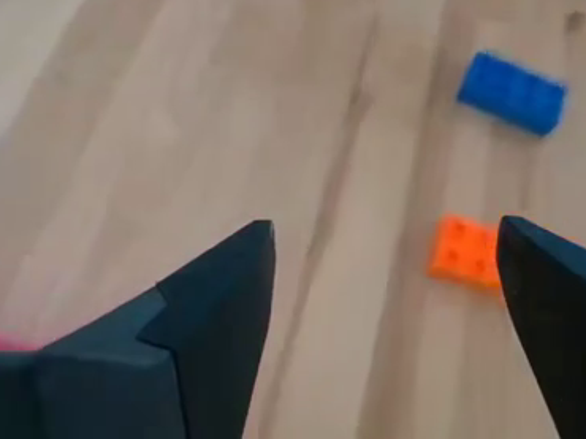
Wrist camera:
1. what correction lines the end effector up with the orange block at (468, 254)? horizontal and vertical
6.0 cm right and 8.9 cm down to line up with the orange block at (468, 254).
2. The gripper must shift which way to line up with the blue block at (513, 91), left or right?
Going by the photo, right.
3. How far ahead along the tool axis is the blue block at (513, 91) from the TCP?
Around 22.4 cm to go.
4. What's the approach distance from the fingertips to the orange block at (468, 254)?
Still 14.8 cm.
